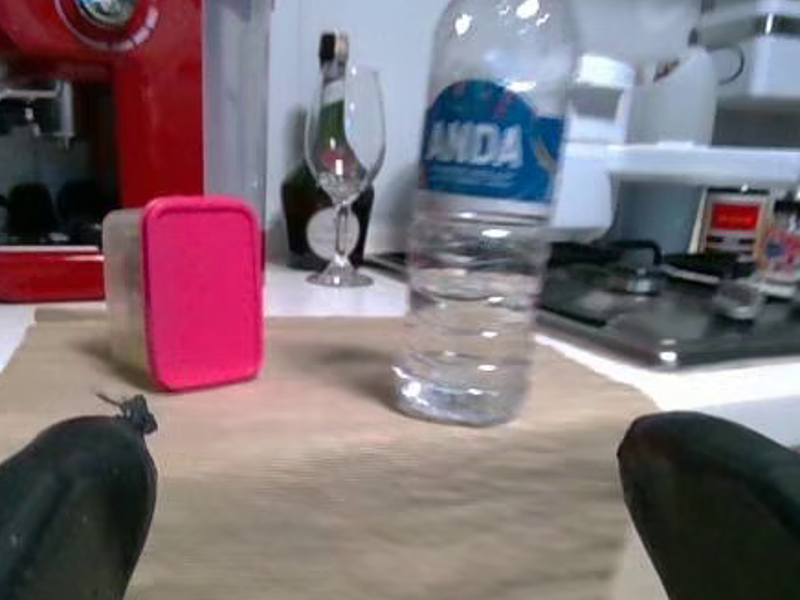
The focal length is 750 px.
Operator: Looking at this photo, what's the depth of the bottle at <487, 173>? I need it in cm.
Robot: 29 cm.
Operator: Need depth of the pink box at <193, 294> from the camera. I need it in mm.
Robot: 351 mm.
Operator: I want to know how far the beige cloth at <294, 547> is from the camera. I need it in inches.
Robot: 12 in.
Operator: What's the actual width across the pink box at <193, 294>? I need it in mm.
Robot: 80 mm.
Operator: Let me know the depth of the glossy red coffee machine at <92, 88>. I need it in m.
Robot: 0.58 m.
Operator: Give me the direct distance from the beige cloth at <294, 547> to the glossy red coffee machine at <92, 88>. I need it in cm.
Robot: 44 cm.
